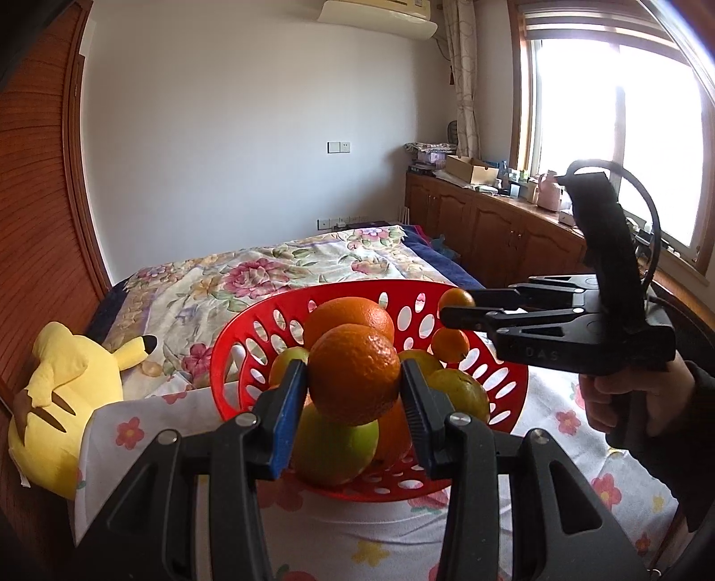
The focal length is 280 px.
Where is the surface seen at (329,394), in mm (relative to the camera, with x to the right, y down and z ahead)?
(-11, 40, 106)

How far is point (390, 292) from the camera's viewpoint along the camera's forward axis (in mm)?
301

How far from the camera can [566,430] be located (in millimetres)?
209

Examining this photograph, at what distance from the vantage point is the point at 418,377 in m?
0.10

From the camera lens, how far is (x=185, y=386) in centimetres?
54.5

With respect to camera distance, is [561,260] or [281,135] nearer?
[561,260]

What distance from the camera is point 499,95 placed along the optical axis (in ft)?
4.40

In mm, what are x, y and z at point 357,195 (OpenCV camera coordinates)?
(17, -779, 2021)

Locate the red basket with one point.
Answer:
[233,353]

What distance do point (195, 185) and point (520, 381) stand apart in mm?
1969

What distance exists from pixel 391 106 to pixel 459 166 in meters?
0.73

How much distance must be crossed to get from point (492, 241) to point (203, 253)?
1.94m

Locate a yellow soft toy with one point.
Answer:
(67, 402)

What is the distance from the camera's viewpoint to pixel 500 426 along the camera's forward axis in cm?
15.0

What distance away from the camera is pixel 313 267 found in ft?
3.59

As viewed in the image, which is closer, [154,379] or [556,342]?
[556,342]

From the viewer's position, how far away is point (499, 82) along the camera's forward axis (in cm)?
127.7

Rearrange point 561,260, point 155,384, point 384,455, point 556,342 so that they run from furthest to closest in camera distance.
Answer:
point 561,260, point 155,384, point 384,455, point 556,342

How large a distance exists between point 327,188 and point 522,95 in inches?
62.52
